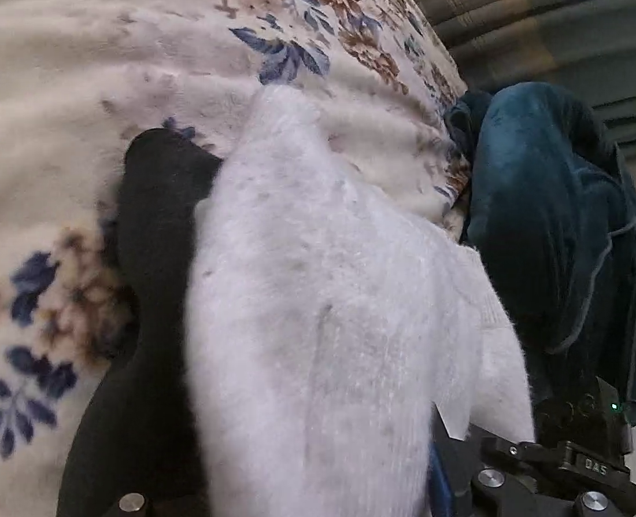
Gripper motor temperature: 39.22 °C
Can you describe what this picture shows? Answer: A close-up from a robot's gripper camera shows several pieces of fabric lying on a flower-patterned cover.
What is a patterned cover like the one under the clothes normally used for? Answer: Covering a bed
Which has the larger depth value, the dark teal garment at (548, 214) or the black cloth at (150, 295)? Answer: The dark teal garment
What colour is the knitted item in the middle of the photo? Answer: The knitted item is white.
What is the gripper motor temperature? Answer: The gripper motor temperature is 39.22 °C.
